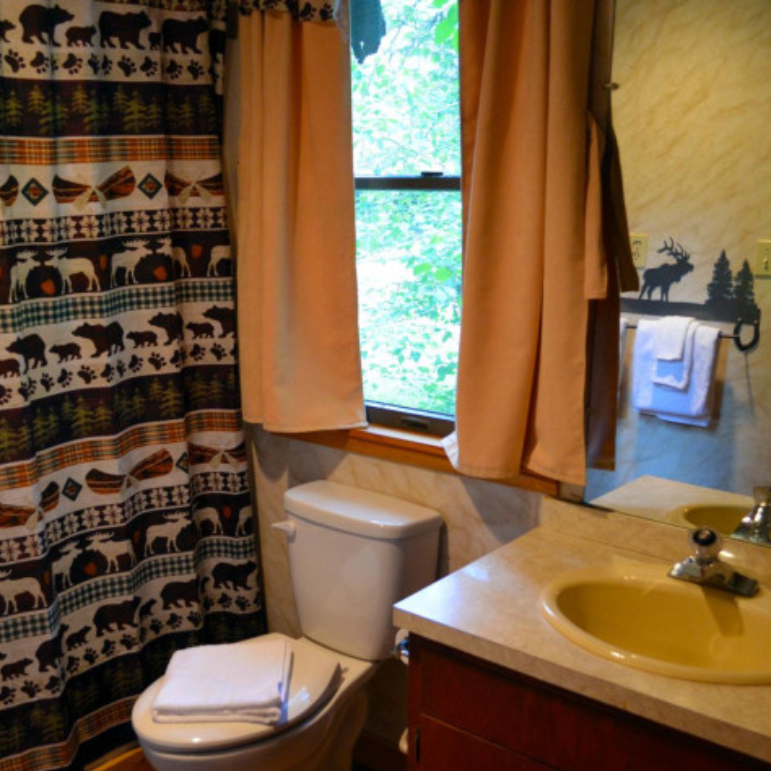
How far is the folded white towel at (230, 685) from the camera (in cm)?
192.3
